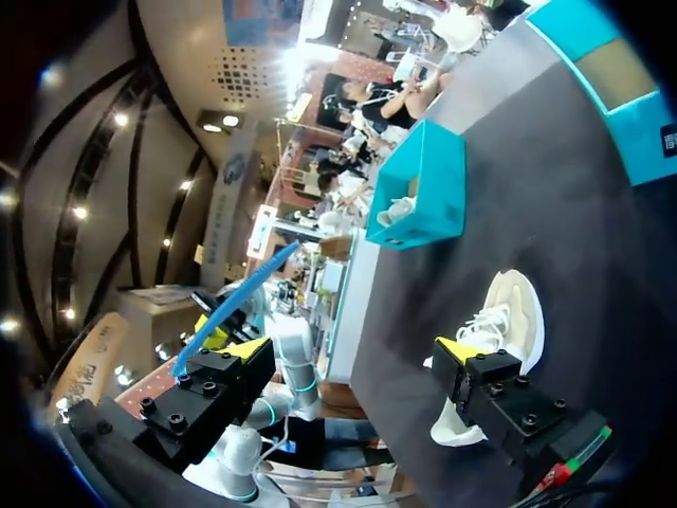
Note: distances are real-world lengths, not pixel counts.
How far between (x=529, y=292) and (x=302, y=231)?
2.846m

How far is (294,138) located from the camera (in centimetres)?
559.1

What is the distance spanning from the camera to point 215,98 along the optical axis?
160.20 inches

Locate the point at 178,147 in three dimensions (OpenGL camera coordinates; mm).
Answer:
(-5196, 3342, -4410)

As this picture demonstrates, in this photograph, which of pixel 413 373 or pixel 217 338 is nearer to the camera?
pixel 217 338

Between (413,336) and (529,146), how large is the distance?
0.557 meters

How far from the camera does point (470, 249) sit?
17.63 inches

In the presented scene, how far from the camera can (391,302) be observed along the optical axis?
781 millimetres

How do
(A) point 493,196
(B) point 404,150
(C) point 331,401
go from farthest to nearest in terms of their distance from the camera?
(C) point 331,401 > (B) point 404,150 > (A) point 493,196

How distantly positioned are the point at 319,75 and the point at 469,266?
5.673 metres

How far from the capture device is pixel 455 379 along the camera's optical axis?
0.260 ft

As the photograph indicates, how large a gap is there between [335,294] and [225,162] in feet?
21.979

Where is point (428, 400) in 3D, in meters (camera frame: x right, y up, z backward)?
(0.177, -0.329, -0.426)

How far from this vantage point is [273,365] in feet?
0.356

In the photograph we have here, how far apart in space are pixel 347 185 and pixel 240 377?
2435 mm

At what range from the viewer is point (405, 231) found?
0.578m

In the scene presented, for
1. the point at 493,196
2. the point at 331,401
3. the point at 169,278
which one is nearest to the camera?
the point at 493,196

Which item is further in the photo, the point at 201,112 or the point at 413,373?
the point at 201,112

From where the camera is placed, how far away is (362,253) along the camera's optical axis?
1528 mm

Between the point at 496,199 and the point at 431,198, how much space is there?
149 millimetres

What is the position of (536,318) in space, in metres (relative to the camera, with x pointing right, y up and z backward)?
(0.255, -0.080, -0.224)

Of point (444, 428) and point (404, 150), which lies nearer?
point (444, 428)

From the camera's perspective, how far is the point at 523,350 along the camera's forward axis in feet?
0.709
